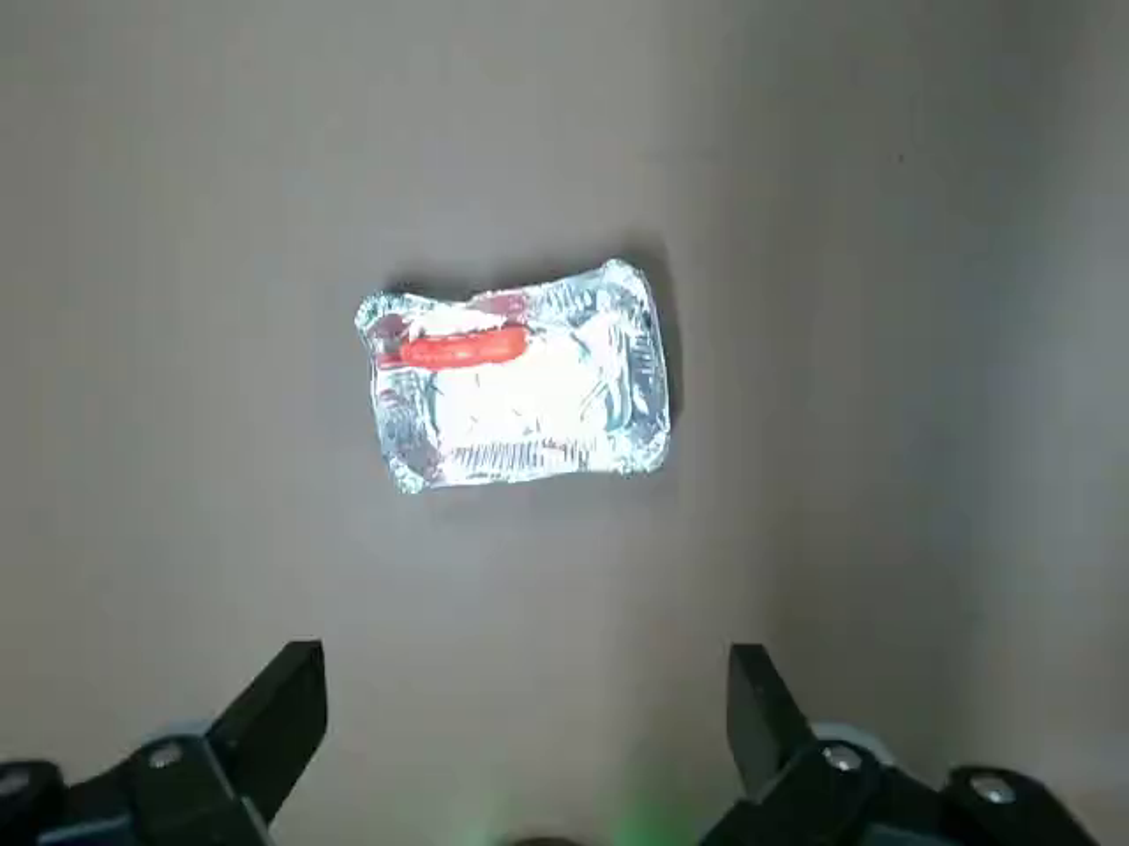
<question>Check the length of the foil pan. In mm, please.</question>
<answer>226 millimeters</answer>
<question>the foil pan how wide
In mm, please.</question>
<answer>146 millimeters</answer>
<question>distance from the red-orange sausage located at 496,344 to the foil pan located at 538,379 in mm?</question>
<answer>42 millimeters</answer>
